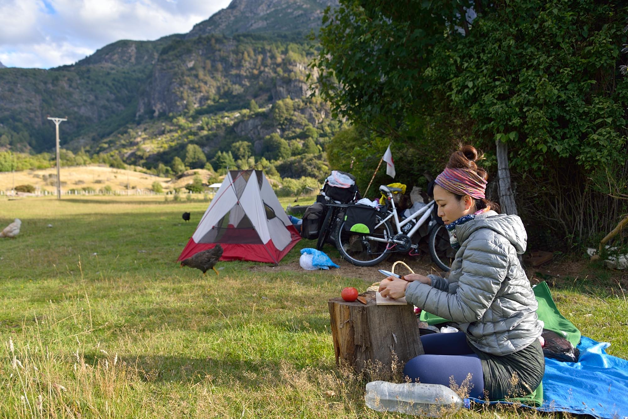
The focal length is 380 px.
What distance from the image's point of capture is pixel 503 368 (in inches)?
85.5

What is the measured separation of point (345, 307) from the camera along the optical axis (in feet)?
8.27

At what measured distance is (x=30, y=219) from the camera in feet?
48.0

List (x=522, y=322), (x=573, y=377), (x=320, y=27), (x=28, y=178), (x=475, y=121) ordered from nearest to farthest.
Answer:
(x=522, y=322) < (x=573, y=377) < (x=475, y=121) < (x=320, y=27) < (x=28, y=178)

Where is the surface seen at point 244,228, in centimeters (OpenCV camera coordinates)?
(-137, 38, 755)

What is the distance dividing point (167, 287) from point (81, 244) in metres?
5.31

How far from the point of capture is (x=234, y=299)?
189 inches

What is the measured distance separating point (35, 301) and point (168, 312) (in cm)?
194

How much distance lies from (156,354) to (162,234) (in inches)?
324

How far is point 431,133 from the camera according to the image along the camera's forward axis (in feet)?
23.5

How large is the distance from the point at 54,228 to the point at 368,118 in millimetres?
10892

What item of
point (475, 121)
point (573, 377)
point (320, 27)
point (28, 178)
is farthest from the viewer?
point (28, 178)

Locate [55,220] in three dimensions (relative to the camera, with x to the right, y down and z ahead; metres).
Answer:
(-9.83, 0.42, 14.62)

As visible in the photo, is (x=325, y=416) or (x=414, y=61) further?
(x=414, y=61)

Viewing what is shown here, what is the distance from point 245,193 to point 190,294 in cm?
305

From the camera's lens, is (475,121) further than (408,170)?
No

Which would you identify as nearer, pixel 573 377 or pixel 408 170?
pixel 573 377

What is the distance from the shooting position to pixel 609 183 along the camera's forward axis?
5043 mm

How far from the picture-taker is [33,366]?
260 centimetres

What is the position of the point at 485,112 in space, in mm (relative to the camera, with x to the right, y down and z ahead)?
(2514, -1426, 5633)

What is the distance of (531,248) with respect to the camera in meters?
6.42

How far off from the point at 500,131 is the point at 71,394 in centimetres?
577

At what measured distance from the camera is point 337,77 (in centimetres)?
730
